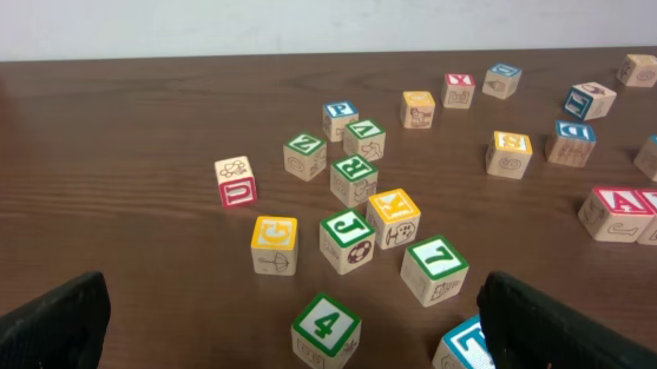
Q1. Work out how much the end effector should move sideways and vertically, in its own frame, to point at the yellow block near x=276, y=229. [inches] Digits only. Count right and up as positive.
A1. (-0.4, -3.7)

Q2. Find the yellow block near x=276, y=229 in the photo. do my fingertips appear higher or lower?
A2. lower

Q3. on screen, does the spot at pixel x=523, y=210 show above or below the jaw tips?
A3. above

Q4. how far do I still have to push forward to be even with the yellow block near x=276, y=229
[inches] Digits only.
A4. 6.1

